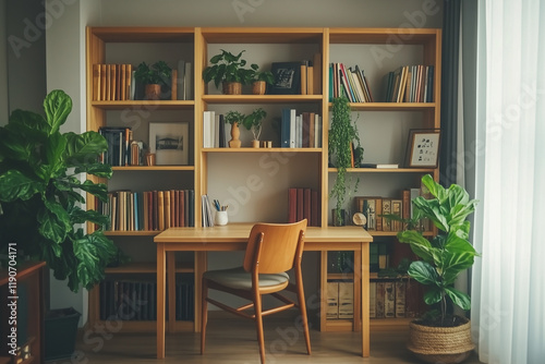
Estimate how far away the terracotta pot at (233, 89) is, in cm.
407.8
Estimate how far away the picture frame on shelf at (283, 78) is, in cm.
419.9
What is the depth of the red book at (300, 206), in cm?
414.1
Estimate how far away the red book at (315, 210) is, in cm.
413.7
